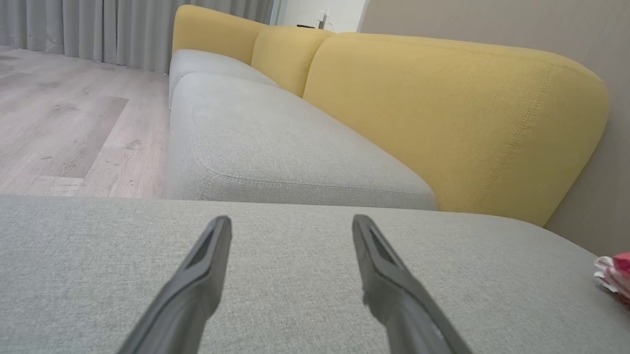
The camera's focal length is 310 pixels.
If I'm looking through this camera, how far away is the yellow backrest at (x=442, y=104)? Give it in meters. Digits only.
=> 0.82
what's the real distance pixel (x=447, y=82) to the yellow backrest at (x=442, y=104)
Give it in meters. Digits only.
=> 0.06
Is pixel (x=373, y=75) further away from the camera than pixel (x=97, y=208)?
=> Yep
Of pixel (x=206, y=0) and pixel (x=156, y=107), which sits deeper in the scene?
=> pixel (x=206, y=0)
